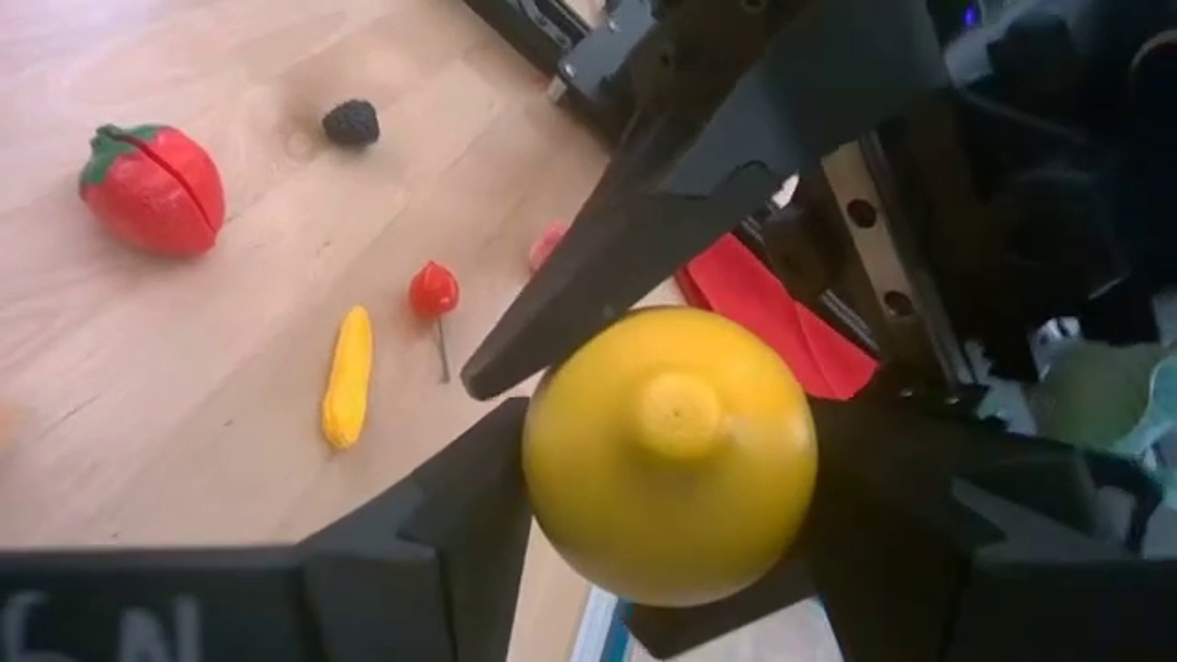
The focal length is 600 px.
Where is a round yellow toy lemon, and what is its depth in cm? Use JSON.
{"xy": [672, 444], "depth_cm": 7.6}
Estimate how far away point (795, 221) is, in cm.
13.9
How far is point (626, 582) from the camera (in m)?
0.084
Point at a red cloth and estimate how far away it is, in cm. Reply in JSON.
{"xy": [729, 285], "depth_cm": 44.7}
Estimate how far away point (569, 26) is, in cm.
45.8
